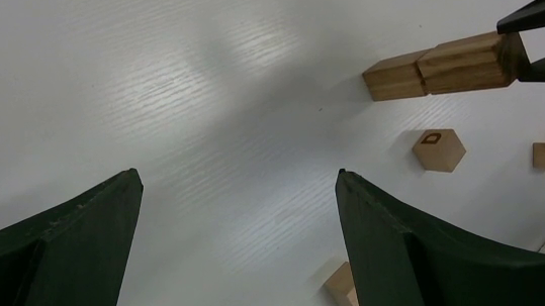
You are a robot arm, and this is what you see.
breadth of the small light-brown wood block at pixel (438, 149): 0.040 m.
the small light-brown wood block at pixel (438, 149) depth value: 0.363 m.
